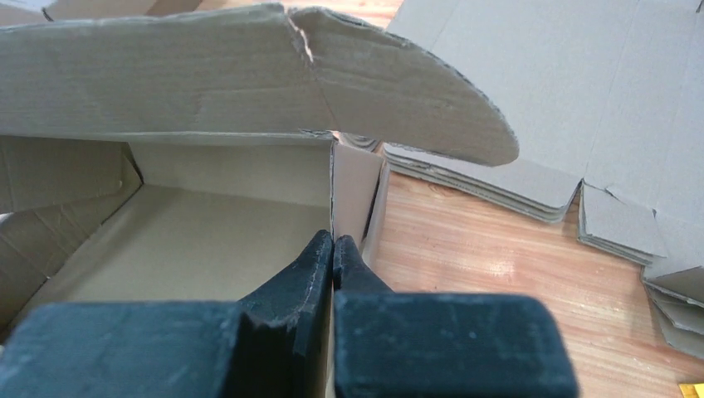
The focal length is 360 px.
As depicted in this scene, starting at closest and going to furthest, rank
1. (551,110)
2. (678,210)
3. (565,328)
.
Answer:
(565,328), (678,210), (551,110)

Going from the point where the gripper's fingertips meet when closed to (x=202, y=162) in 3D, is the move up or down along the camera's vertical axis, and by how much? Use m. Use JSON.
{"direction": "up", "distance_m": 0.048}

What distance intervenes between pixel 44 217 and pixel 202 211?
4.52 inches

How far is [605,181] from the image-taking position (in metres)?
0.305

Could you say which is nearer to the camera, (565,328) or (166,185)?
(565,328)

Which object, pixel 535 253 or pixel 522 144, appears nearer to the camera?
pixel 535 253

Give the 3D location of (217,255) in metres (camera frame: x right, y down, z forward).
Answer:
(-0.111, 0.050, 0.303)

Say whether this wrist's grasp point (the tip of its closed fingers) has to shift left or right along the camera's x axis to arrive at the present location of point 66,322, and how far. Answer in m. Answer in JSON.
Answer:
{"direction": "left", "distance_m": 0.021}

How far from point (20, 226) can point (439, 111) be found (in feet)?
1.028

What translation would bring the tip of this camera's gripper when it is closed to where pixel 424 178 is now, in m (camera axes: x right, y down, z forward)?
(0.075, -0.034, 0.173)

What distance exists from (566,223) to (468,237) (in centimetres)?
8.4

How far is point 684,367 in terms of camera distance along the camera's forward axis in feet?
0.817

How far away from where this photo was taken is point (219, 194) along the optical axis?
0.334 meters

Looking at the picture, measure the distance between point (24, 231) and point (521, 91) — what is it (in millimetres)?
449

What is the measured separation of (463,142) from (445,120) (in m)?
0.013

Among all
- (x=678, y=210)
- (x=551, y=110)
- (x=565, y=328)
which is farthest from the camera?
(x=551, y=110)

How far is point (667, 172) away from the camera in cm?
30.5

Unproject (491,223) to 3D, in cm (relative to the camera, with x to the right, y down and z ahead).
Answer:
(12.5, 2.3, 31.1)

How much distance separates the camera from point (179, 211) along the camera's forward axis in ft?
1.072

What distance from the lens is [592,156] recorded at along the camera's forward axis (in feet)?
1.043

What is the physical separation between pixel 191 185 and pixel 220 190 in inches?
1.12

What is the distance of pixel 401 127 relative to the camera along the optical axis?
0.425 feet

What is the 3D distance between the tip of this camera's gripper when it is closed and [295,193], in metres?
0.170

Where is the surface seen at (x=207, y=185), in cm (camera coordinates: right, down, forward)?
(-13.0, -1.1, 32.8)

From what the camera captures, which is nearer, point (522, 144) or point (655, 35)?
point (522, 144)

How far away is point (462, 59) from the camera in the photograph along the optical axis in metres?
0.383

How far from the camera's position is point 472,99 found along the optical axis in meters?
0.114
